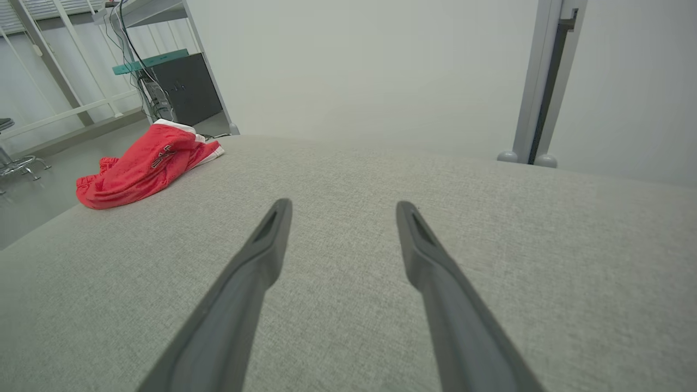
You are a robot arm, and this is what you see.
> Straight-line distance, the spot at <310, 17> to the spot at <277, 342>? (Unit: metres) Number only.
0.721
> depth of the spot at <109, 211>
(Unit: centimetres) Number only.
35.6
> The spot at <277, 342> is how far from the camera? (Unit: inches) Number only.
6.6
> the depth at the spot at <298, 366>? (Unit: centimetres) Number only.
15.4
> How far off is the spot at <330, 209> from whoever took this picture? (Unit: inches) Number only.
10.7
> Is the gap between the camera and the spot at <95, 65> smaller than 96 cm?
No
